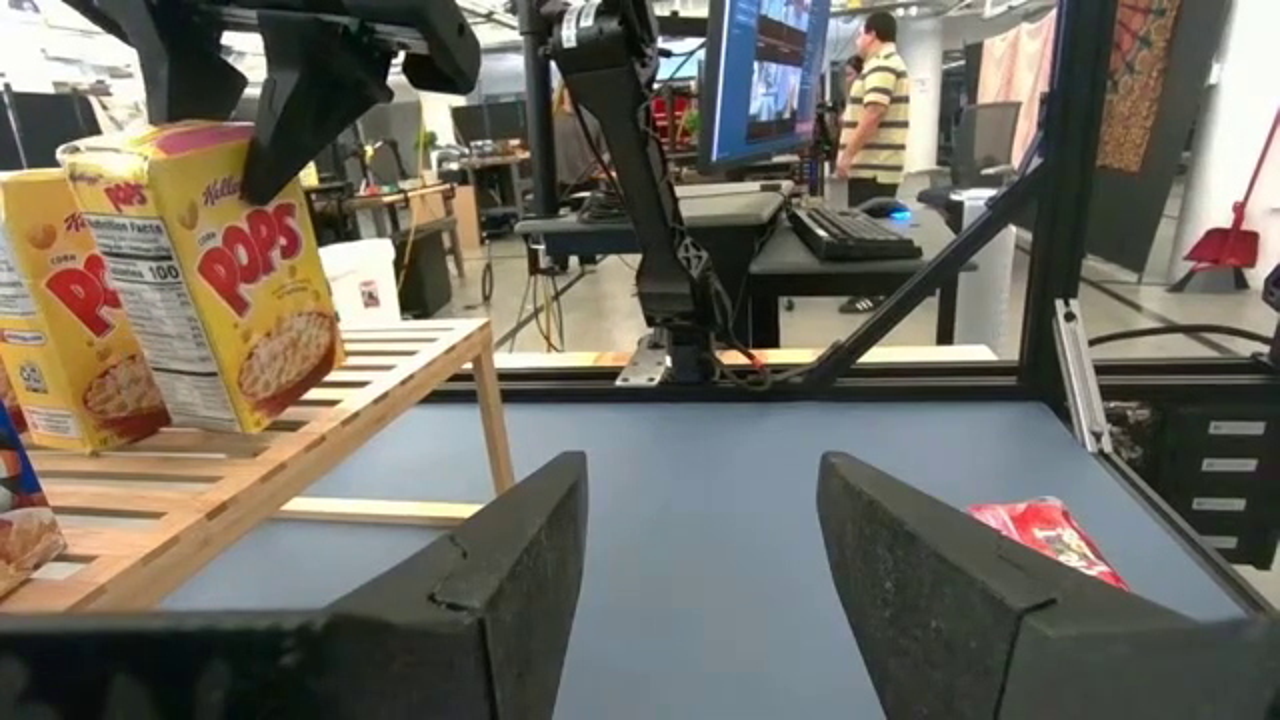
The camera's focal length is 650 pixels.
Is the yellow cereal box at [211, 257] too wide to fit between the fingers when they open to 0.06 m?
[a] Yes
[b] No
[a]
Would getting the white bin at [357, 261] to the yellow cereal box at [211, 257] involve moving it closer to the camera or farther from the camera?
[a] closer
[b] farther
[a]
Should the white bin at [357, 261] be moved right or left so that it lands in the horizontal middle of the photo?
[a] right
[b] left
[a]
